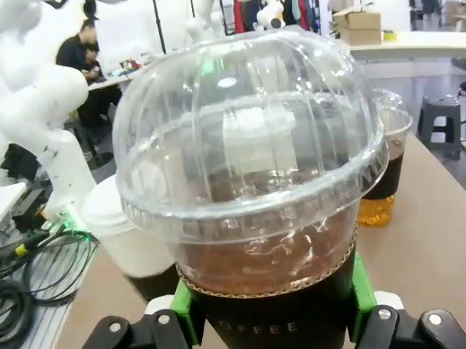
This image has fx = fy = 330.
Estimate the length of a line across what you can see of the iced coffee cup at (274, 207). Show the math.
Actual span ≈ 6.1 cm
Edges: (135, 222), (358, 199)
Span in the image = √((358 − 135)² + (222 − 199)²) = 224 px
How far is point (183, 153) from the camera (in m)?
0.083
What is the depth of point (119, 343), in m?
0.084
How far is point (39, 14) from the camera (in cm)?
65.0
